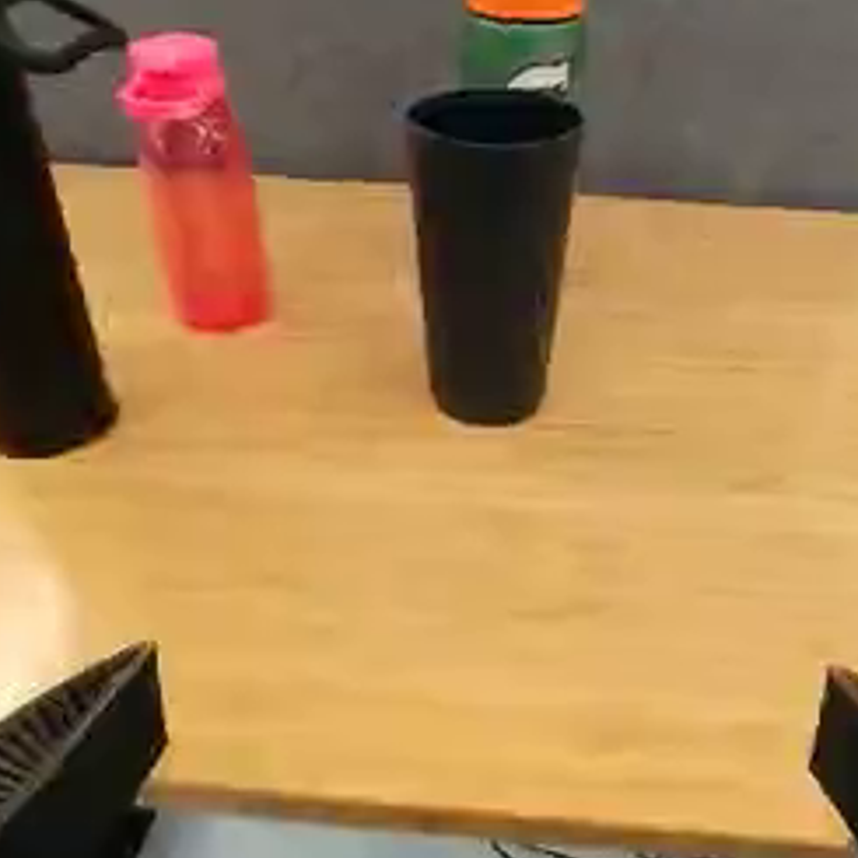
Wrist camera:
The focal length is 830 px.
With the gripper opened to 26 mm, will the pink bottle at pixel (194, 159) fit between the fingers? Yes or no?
No.
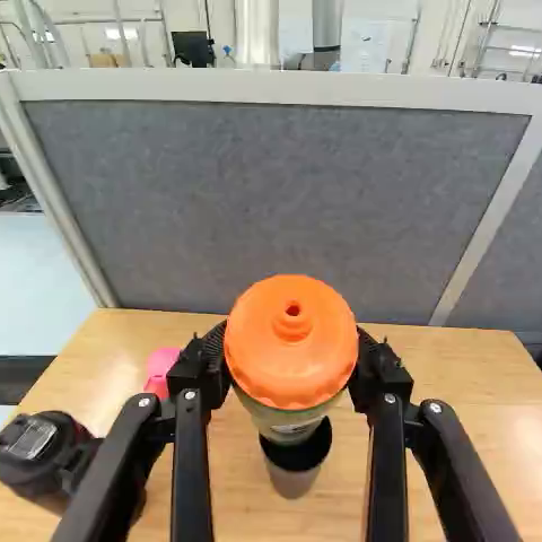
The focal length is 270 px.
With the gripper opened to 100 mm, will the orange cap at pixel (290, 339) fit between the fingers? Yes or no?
Yes.
